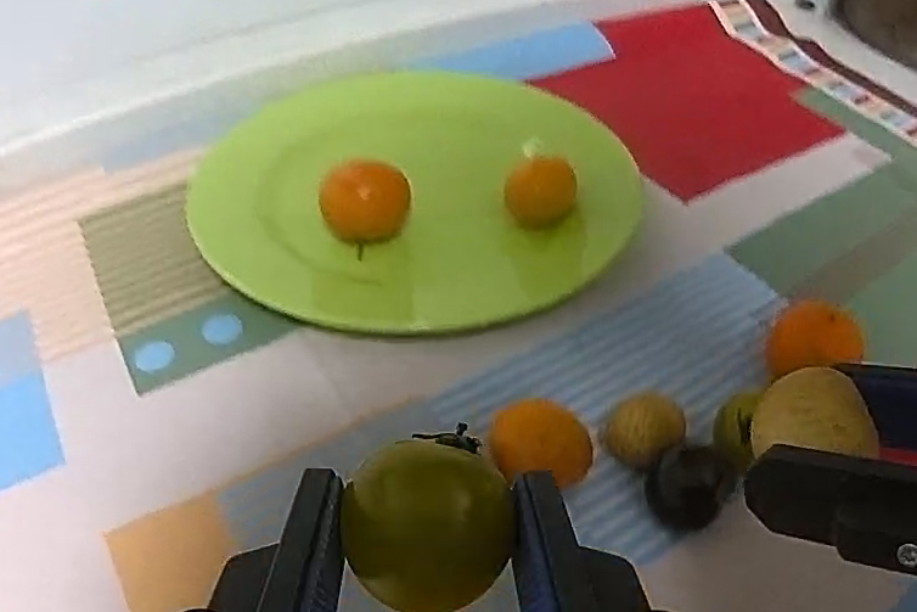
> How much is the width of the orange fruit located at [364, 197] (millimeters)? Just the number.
40
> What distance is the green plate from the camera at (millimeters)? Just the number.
323
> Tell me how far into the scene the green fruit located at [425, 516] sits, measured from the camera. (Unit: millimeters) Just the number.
106
